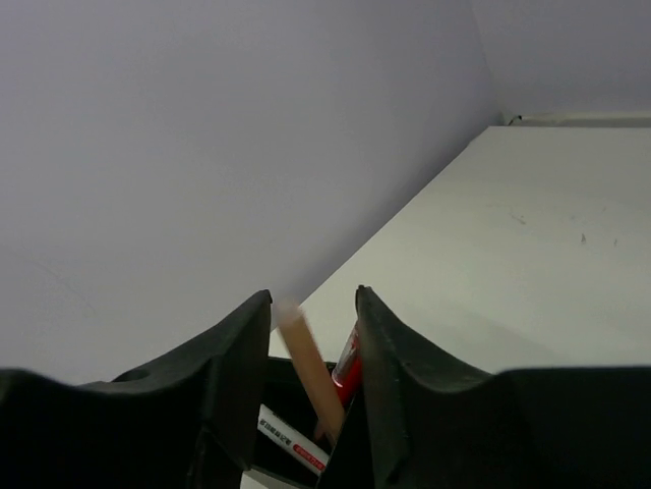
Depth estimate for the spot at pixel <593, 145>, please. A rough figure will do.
35 cm
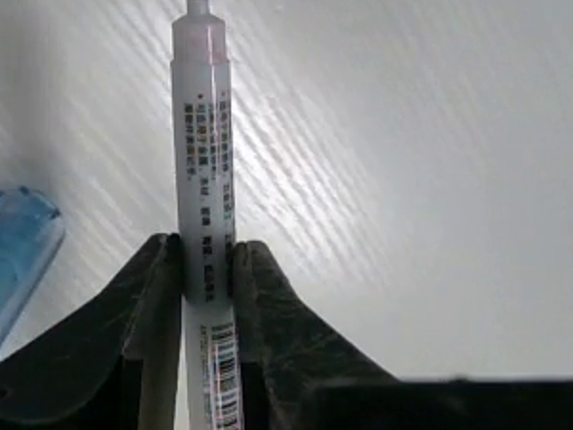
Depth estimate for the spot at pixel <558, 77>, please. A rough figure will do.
26 cm
